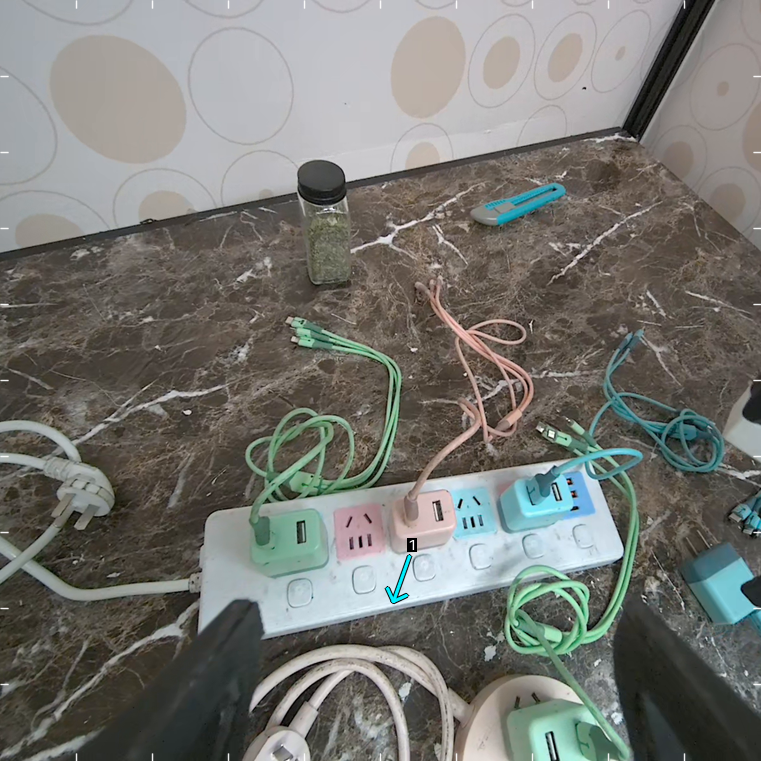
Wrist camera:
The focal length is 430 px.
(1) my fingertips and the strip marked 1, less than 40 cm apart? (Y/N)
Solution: Y.
